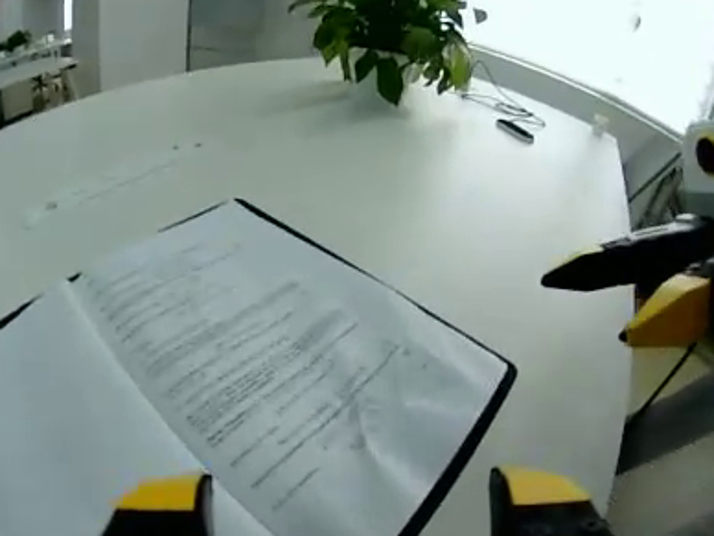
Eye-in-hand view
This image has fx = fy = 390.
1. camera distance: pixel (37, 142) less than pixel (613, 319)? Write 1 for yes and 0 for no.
0
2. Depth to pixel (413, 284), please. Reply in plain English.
As far as I can tell, pixel (413, 284) is 32.8 centimeters from the camera.
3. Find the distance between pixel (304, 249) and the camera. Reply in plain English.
Pixel (304, 249) appears at a camera distance of 33.1 centimeters.
